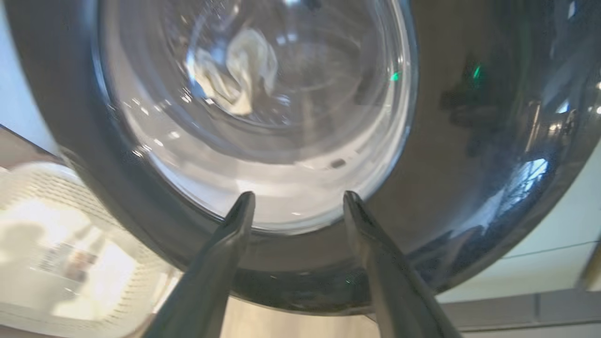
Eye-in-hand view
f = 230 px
Can you tell how far point [534, 268] is from the camera in centimeters? Tell me briefly.
Answer:
Around 54.0 cm.
Range to point [528, 261] in centimeters? Tell me briefly.
Answer:
Maybe 52.4 cm.
Where along the depth axis is point [505, 266], counting from the camera in centimeters? Answer in a sentence.
Answer:
It's roughly 54.5 cm from the lens.
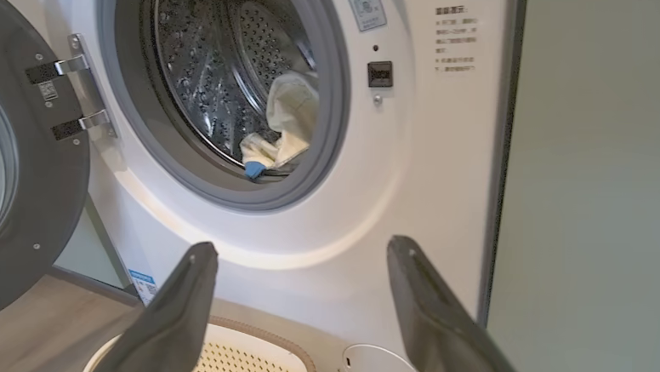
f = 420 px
Can you tell how far point [618, 35] is from the camera in centimeters? Tell me briefly.
Answer:
Around 26.3 cm.
Range to point [100, 249] in centimeters? Tell me briefly.
Answer:
Maybe 71.2 cm.
Where along the depth axis is the hinges at [91, 89], counting from the camera in centimeters? Answer in a sentence.
Answer:
It's roughly 50.3 cm from the lens.
